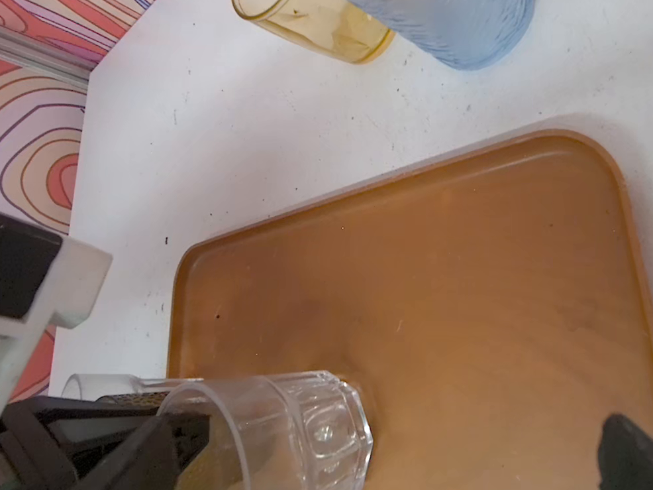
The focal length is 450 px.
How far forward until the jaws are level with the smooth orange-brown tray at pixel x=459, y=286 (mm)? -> Around 129 millimetres
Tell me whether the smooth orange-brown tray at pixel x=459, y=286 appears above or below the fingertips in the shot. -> Above
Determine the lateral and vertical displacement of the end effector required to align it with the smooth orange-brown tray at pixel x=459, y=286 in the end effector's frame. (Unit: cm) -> Right by 4.6 centimetres; down by 6.5 centimetres
